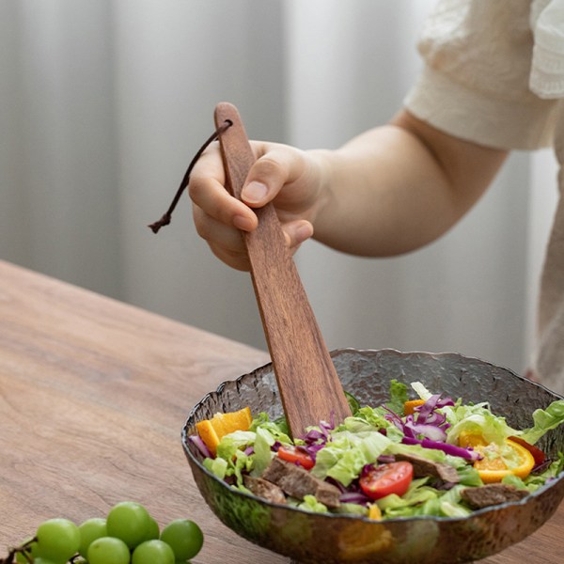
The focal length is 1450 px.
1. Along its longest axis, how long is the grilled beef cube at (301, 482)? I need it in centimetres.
4.9 centimetres
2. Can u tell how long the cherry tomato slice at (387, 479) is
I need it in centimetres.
3.4 centimetres
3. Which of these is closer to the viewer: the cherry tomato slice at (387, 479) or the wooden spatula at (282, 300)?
the cherry tomato slice
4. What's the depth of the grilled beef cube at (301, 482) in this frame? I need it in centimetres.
89.7 centimetres
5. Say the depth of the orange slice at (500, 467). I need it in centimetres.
94.3 centimetres
